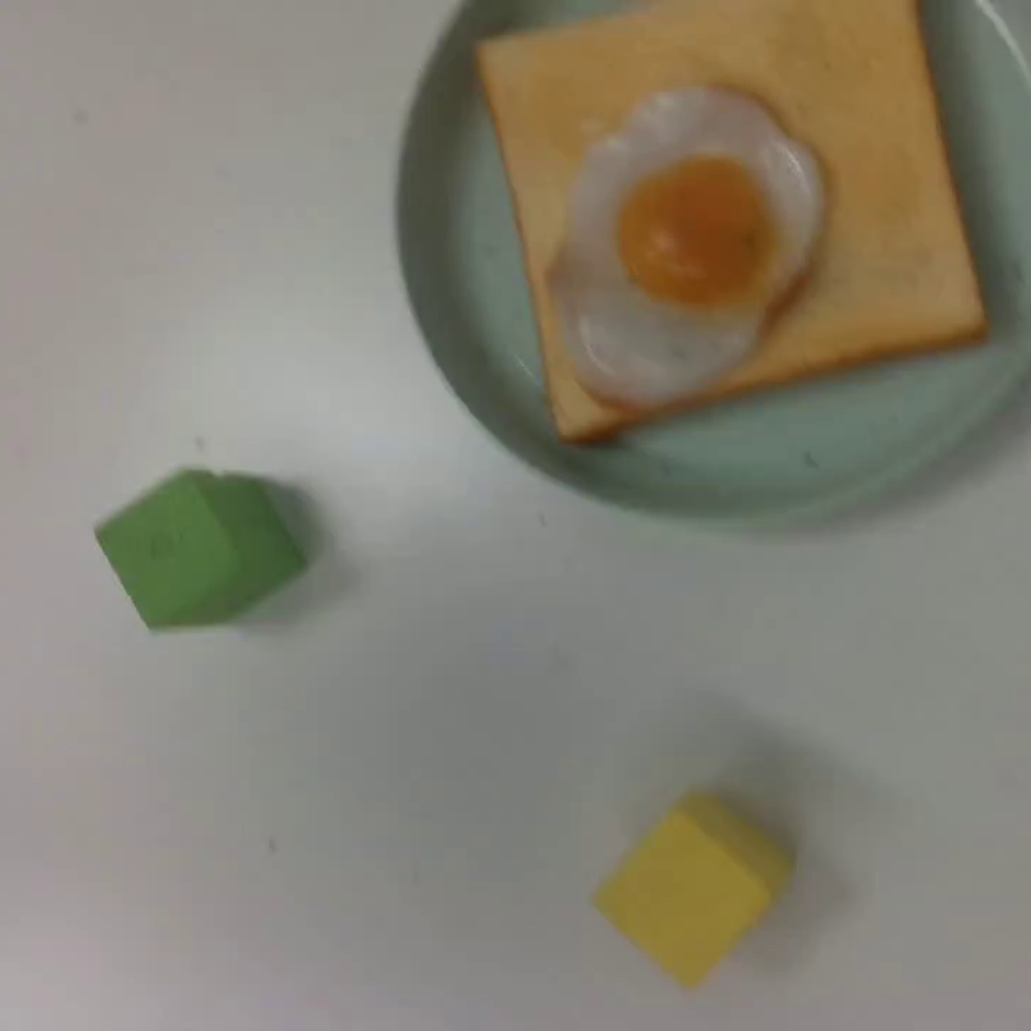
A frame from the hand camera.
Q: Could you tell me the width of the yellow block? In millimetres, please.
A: 43 millimetres
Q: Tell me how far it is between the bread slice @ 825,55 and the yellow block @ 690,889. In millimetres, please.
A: 214 millimetres
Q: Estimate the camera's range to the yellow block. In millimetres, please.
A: 329 millimetres
